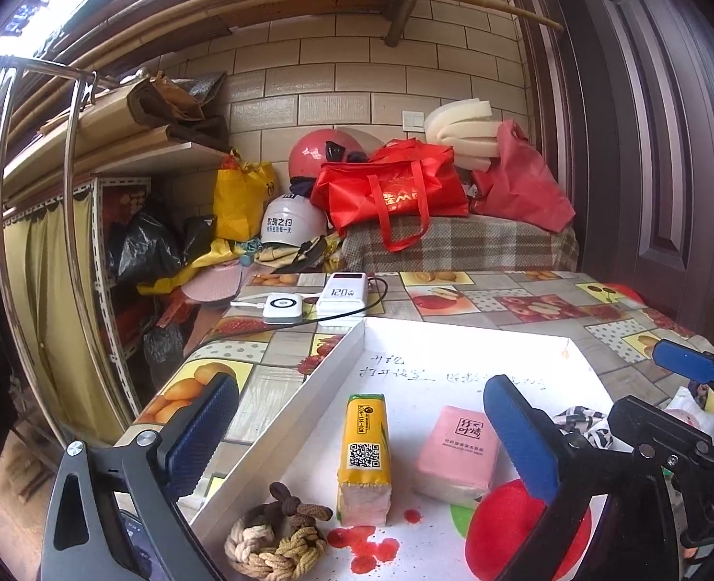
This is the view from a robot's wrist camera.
Query: Give me the depth of the surface at column 129, row 301.
Result: Roughly 79.7 centimetres.
Query: Give me the depth of the surface at column 531, row 326.
Result: Roughly 39.0 centimetres.
Query: Give me the depth of the surface at column 348, row 283.
Result: Roughly 47.2 centimetres.
Query: Give me the depth of the surface at column 470, row 95.
Result: Roughly 93.3 centimetres.
Query: Give me the depth of the surface at column 370, row 321.
Result: Roughly 33.5 centimetres.
Query: Give me the depth of the surface at column 394, row 453.
Result: Roughly 19.1 centimetres.
